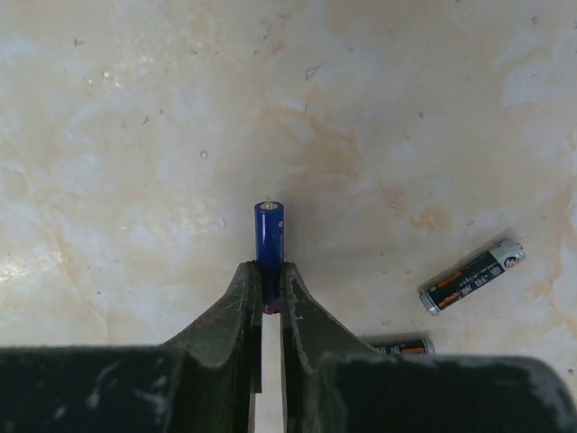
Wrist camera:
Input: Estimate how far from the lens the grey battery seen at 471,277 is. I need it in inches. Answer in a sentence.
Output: In this image, the depth of the grey battery seen at 471,277 is roughly 6.0 inches.
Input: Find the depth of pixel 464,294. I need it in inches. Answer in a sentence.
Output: Seen from the camera, pixel 464,294 lies at a depth of 6.1 inches.
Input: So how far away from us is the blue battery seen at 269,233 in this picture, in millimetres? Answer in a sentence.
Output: From the lens, the blue battery seen at 269,233 is about 137 millimetres away.
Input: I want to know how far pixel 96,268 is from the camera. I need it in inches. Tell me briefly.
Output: The depth of pixel 96,268 is 6.1 inches.
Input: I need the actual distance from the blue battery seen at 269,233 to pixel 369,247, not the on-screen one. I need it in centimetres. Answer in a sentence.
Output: The vector from the blue battery seen at 269,233 to pixel 369,247 has a length of 4.3 centimetres.
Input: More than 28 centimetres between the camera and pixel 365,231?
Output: No.
